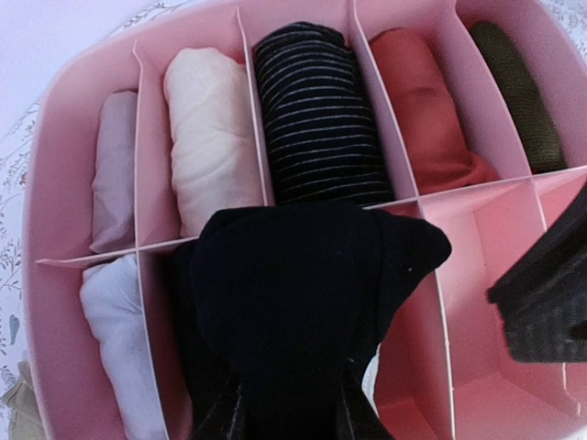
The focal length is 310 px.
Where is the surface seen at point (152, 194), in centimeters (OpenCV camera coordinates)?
(-6.5, -1.0, 13.8)

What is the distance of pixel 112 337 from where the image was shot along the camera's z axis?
127mm

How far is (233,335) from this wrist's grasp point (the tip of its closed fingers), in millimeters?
32

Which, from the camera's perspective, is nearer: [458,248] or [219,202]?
[219,202]

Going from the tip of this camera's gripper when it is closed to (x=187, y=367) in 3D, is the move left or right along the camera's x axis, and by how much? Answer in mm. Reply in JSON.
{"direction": "left", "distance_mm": 44}

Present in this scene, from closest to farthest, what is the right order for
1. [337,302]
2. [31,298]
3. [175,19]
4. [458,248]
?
1. [337,302]
2. [31,298]
3. [175,19]
4. [458,248]

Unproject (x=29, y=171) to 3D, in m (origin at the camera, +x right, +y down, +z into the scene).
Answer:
(-0.135, -0.023, 0.121)

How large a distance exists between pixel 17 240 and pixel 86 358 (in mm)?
178

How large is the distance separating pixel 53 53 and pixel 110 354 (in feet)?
0.971

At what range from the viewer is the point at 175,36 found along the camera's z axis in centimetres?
14.0

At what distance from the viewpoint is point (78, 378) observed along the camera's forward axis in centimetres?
11.7

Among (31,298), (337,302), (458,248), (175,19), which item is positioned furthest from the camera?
(458,248)

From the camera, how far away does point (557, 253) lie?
5.0 centimetres

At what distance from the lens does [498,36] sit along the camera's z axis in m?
0.140

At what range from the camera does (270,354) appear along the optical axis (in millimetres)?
70

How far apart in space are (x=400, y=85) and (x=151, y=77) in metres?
0.133

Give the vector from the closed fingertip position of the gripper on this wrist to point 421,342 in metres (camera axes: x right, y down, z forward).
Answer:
(0.062, 0.009, 0.039)

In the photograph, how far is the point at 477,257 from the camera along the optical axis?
17.0 centimetres

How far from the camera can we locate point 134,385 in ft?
0.402

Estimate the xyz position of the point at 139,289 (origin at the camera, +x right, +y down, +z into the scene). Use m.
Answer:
(-0.063, 0.031, 0.118)

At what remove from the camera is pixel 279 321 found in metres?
0.072

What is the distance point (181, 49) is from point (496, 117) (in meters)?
0.170

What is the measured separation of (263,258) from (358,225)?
2.6 cm

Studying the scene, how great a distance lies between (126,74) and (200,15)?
5.8 centimetres

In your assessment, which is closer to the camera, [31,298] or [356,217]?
[356,217]

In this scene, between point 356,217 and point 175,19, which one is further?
point 175,19

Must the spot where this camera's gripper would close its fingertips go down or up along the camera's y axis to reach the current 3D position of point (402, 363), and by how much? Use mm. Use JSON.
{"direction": "down", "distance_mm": 33}
